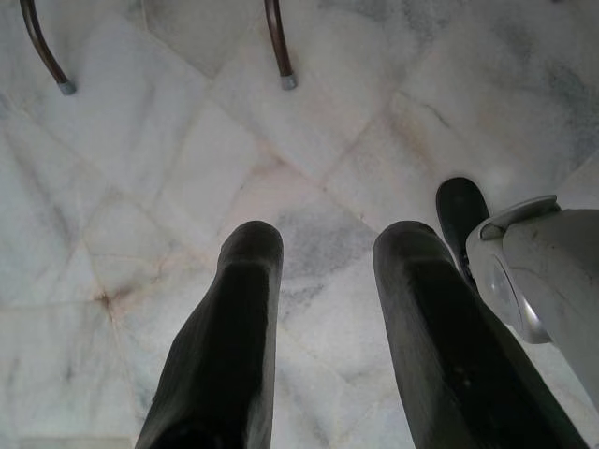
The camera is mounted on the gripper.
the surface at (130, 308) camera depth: 29 inches.
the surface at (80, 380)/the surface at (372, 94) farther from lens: The surface at (80, 380).
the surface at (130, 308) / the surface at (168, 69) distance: 18 inches.
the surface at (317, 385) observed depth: 26 inches.
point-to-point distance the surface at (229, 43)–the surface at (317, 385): 24 inches.
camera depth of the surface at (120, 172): 28 inches.
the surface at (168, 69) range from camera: 26 inches.
